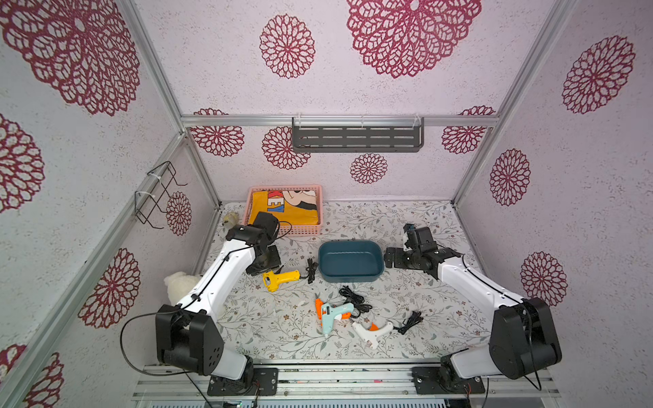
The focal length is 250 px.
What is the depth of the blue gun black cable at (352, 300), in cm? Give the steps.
Physical span ≈ 11.6 cm
Edges: (341, 287), (362, 312)
Apparent span = sqrt((362 - 341)^2 + (312 - 287)^2) = 33 px
Depth = focal length * physical span / apparent span = 250 * 11.6 / 33 = 87.9 cm
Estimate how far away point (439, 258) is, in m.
0.624
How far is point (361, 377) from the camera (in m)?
0.776
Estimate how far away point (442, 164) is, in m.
1.141
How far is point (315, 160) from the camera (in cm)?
111.3
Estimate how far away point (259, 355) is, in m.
0.807
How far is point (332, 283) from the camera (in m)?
0.967
